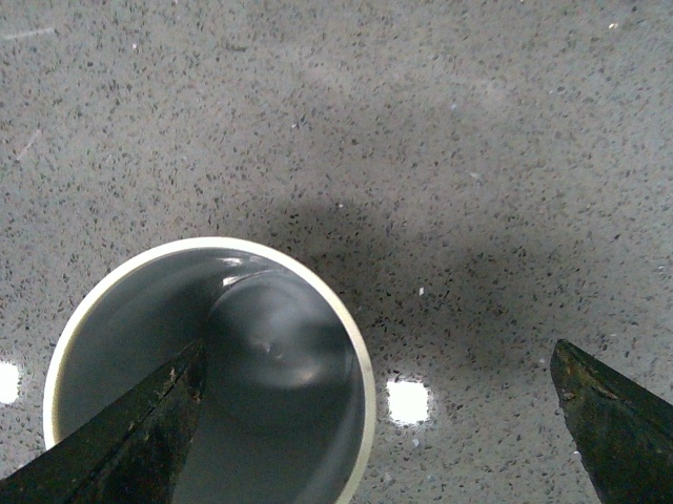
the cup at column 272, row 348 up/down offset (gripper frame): Down by 6.1 centimeters.
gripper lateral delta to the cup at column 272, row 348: Left by 3.7 centimeters.
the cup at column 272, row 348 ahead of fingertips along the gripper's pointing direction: 6.8 centimeters.
